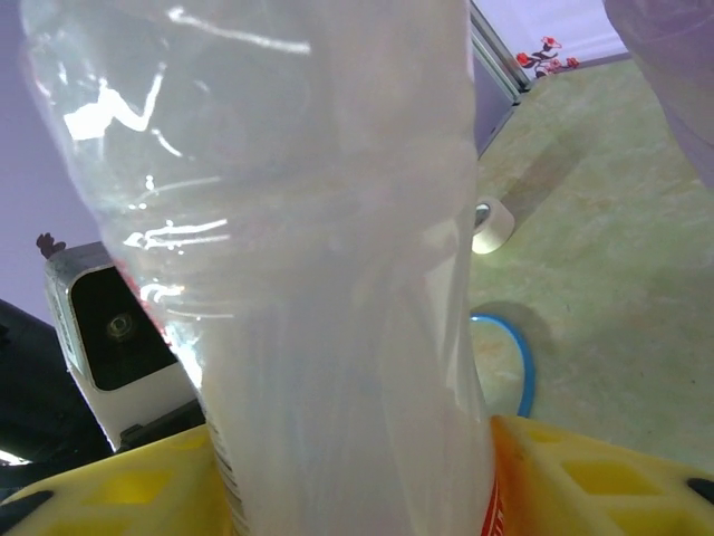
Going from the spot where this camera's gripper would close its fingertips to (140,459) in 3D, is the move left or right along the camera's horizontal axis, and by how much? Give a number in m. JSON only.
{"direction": "left", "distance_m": 0.039}

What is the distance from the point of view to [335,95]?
64 millimetres

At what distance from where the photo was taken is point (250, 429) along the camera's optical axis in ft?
0.222

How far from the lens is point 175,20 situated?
2.39 inches

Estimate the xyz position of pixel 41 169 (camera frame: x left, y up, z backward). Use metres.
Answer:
(0.394, 0.123, -0.531)

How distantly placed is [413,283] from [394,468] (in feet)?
0.099

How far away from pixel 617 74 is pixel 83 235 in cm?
72.8

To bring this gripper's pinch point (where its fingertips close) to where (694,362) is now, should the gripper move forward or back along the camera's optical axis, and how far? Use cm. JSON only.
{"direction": "forward", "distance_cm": 22.1}

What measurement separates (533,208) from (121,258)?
0.536 metres

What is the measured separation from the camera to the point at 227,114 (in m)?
0.063

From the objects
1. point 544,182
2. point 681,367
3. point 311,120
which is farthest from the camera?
point 544,182

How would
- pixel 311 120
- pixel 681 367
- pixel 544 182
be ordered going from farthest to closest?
pixel 544 182
pixel 681 367
pixel 311 120

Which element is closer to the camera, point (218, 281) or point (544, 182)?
point (218, 281)

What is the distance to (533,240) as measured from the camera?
507 mm

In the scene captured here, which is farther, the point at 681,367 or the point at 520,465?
the point at 681,367

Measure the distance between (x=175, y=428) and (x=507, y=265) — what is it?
0.435m

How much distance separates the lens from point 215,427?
70 millimetres

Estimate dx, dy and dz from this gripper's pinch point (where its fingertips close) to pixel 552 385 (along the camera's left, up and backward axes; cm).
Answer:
(-17.0, -6.8, -29.3)

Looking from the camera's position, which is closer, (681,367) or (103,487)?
(103,487)

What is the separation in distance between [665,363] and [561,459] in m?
0.331

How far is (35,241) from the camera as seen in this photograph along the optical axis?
0.536m

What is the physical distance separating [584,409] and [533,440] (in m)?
0.330

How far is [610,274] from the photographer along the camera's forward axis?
0.406 m

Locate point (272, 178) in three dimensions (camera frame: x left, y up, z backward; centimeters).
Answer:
(1.3, 1.4, -6.5)

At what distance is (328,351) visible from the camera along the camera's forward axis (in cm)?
6.8

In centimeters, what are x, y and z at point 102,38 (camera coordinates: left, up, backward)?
(3.8, 3.4, -6.3)

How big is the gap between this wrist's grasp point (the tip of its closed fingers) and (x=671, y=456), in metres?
0.305
